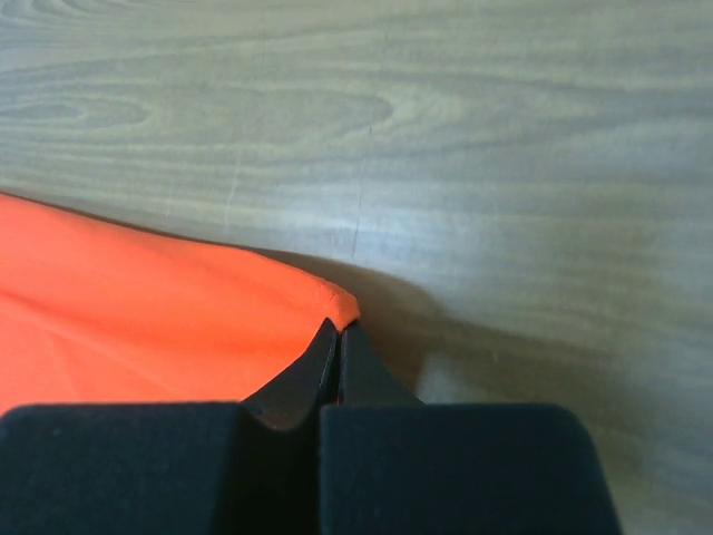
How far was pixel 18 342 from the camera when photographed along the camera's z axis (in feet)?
0.956

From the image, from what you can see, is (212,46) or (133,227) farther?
(133,227)

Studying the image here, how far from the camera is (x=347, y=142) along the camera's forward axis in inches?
7.32

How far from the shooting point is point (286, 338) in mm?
180

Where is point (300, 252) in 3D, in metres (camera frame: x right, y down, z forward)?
(-0.026, -0.008, 0.197)

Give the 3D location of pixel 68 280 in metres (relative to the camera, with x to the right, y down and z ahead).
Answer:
(-0.175, 0.006, 0.263)

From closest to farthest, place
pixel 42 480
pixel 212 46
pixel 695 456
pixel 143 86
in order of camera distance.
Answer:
pixel 42 480 → pixel 695 456 → pixel 212 46 → pixel 143 86

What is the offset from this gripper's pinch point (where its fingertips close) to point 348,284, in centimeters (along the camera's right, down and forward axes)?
(0.1, -1.3, 3.6)

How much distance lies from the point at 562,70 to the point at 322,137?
3.78 inches

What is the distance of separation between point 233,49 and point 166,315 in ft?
0.447

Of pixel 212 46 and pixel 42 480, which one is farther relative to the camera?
pixel 212 46

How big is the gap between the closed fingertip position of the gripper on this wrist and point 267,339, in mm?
50

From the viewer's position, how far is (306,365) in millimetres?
102

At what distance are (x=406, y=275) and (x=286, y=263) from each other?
5.9cm

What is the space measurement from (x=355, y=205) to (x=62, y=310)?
0.206m

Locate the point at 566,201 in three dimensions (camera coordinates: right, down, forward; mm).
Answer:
(69, -23, 146)

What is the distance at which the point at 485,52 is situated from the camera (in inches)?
6.24

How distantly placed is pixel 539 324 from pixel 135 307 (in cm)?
19.7

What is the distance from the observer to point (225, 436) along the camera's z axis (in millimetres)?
35

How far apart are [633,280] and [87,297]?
10.66 inches

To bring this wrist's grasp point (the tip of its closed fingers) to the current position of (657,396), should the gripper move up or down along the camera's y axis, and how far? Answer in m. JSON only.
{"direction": "down", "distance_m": 0.019}

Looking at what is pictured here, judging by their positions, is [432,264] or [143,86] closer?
[432,264]

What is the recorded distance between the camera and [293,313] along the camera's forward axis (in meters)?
0.177

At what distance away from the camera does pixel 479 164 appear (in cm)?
16.0

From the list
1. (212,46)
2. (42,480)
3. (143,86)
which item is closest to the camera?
(42,480)

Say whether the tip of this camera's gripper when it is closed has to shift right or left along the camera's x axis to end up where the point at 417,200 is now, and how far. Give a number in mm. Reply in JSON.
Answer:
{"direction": "right", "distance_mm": 28}

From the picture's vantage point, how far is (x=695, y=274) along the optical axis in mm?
129
